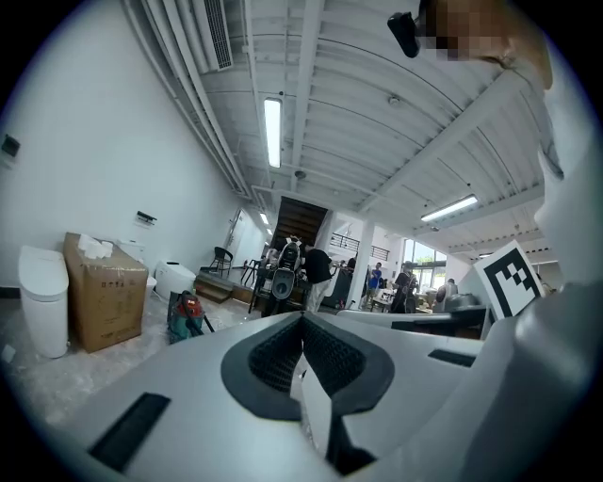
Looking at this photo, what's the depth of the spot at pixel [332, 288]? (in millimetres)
3436 millimetres.
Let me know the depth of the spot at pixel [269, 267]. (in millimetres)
2530 millimetres.
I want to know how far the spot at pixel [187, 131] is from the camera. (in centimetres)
145.3 centimetres.
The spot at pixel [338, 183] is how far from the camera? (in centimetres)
276.0 centimetres.
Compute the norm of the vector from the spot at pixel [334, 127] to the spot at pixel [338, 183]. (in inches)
49.7 inches.
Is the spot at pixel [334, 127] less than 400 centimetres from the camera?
Yes.
